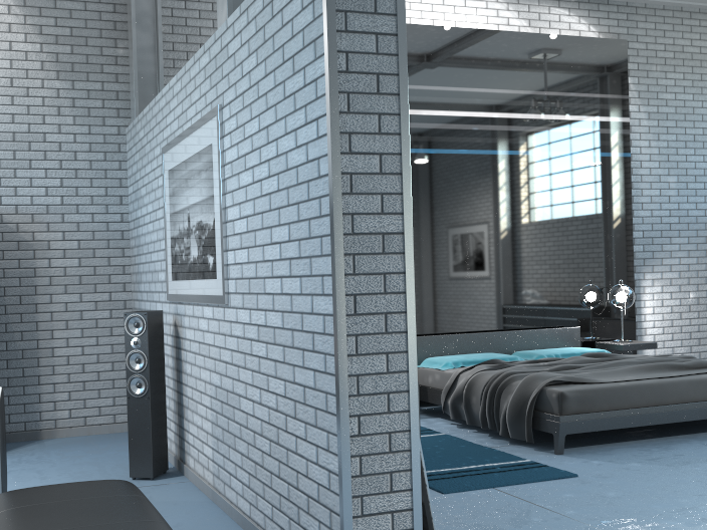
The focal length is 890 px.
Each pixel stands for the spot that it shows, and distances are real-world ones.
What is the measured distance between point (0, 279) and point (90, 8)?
7.61 feet

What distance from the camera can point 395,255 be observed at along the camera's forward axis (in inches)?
127

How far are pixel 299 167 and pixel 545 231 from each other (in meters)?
5.64

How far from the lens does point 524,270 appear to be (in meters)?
8.61

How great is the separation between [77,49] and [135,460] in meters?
3.54

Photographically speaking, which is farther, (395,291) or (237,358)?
(237,358)

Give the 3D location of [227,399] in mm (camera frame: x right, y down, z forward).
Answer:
(-651, 693, 4558)

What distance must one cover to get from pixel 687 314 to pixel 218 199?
6.59 meters

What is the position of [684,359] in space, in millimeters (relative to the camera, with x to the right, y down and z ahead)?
(2573, 742, 7080)

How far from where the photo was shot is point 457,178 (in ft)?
27.4

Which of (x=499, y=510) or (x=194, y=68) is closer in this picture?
(x=499, y=510)

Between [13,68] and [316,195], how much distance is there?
15.2 ft

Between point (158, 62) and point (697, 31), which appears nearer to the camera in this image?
point (158, 62)

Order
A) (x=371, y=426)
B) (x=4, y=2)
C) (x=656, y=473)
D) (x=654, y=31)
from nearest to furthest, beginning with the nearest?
(x=371, y=426), (x=656, y=473), (x=4, y=2), (x=654, y=31)

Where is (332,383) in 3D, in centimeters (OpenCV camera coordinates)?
(-7, 43, 320)

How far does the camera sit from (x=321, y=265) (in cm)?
327

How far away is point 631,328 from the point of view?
9086 mm

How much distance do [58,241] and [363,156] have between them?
4.55 m

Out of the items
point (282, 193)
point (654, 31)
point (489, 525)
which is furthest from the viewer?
point (654, 31)

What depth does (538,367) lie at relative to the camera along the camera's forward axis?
270 inches

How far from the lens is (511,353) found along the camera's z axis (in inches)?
329

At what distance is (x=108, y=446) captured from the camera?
6.61 metres

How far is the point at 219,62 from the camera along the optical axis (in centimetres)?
451
